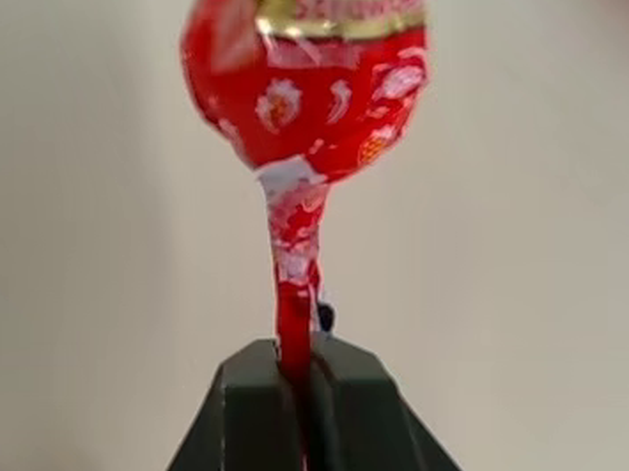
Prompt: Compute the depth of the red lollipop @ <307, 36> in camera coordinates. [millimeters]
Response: Roughly 84 millimetres.

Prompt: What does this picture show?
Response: A lollipop in a shiny red wrapper is held upright by a dark gripper against a plain, pale background.

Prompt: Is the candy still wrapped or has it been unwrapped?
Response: It is still wrapped.

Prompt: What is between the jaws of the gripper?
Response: The lower, stick end of a red-wrapped lollipop is between the jaws.

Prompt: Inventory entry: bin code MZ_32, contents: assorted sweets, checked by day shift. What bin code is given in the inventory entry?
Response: MZ_32

